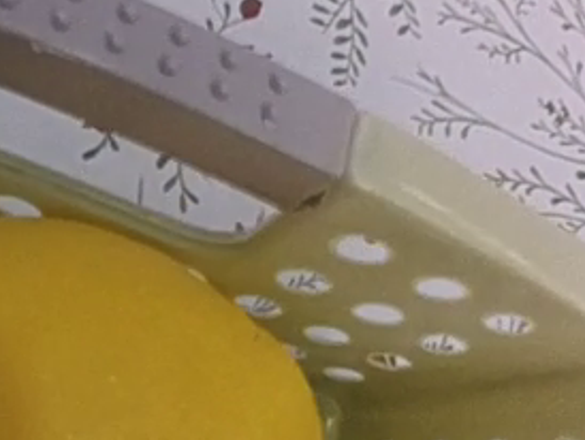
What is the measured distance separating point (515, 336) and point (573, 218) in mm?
142

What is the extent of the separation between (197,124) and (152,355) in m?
0.032

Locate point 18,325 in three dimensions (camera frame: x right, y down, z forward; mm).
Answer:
(-34, 13, 86)

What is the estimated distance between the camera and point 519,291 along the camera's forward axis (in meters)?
0.100

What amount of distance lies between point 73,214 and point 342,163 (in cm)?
4.4

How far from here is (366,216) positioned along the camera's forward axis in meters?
0.090

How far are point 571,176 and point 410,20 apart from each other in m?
0.077

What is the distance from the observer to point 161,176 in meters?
0.165

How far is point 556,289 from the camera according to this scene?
99 mm

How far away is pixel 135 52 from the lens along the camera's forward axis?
0.077m

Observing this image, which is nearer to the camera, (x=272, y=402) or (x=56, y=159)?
(x=272, y=402)

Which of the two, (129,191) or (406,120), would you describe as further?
(406,120)

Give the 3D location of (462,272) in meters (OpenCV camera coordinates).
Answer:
(0.023, 0.007, 0.098)

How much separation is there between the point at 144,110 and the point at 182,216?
0.087 meters

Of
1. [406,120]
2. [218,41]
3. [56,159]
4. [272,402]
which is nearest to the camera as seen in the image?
[218,41]

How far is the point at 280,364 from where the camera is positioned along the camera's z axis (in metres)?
0.109

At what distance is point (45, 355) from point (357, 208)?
43 mm

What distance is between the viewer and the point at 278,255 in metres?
0.104

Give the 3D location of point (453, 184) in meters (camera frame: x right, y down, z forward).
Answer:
(0.021, -0.005, 0.094)

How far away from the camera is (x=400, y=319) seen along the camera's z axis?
115 mm

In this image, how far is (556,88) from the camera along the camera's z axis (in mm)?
254

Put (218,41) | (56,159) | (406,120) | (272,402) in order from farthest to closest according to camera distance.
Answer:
(406,120) > (56,159) > (272,402) > (218,41)

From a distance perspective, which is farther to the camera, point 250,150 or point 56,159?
point 56,159
